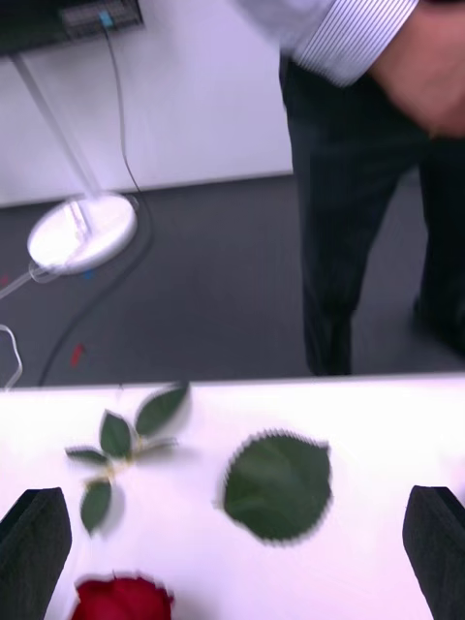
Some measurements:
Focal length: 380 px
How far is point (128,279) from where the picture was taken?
166.1 cm.
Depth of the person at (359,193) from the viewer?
59.3 cm.
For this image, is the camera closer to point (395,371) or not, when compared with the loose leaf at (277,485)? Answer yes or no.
No.
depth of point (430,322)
123.1 cm.
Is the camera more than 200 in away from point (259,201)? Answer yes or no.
No.
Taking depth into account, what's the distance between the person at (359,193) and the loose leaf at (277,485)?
46.1 cm.
